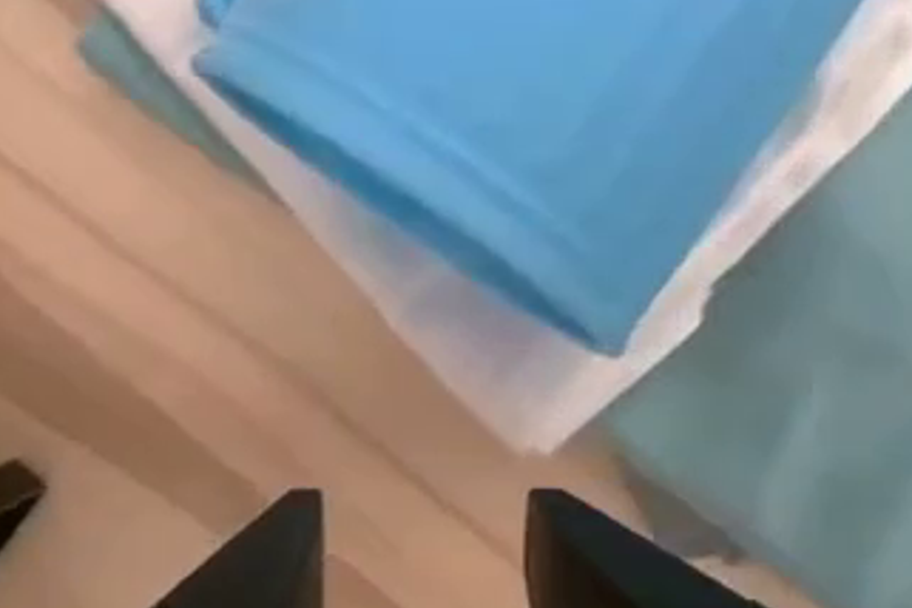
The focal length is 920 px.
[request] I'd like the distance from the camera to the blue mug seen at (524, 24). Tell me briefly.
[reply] Roughly 12.3 cm from the viewpoint.
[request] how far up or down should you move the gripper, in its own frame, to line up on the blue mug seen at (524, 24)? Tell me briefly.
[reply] A correction of 5.6 cm up.
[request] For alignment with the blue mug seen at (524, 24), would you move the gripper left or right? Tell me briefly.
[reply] From what I can see, right.
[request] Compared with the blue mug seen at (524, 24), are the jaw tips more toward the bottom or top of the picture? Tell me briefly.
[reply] The jaw tips are nearer the bottom of the picture than the blue mug seen at (524, 24).
